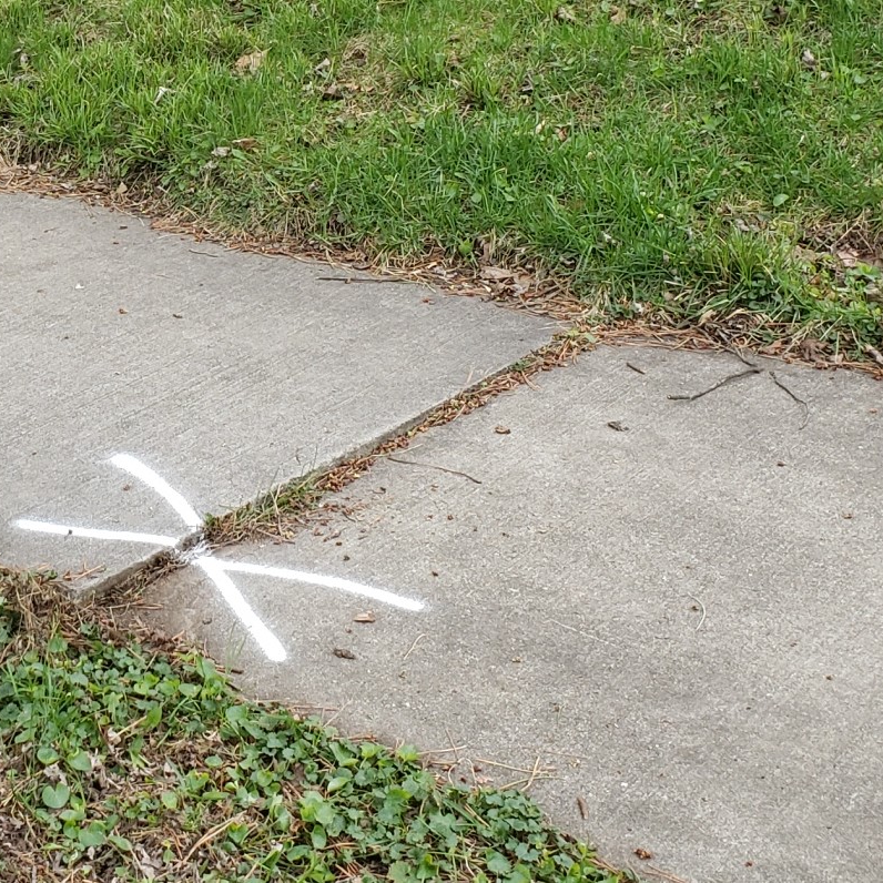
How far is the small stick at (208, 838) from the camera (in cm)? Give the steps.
Edge pixels: (180, 864), (245, 812)
Real size ~ 15.5 cm
Size in pixels = sqrt((245 - 180)**2 + (864 - 812)**2) = 83 px
Focal length ~ 1340 px
Distance from the camera = focal length * real size / size in pixels = 1340 * 15.5 / 83 = 250.2 cm
